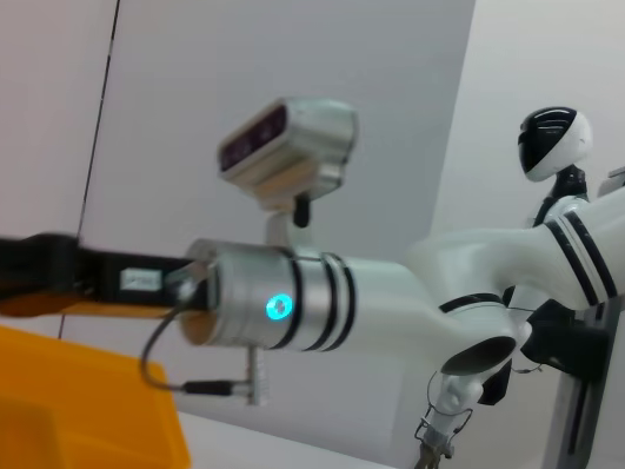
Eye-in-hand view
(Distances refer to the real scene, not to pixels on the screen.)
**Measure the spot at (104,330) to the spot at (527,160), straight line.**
about 60.3 inches

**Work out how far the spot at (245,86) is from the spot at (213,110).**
about 1.8 inches

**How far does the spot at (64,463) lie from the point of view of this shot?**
about 13.8 inches

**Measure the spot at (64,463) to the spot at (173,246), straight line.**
about 19.5 inches

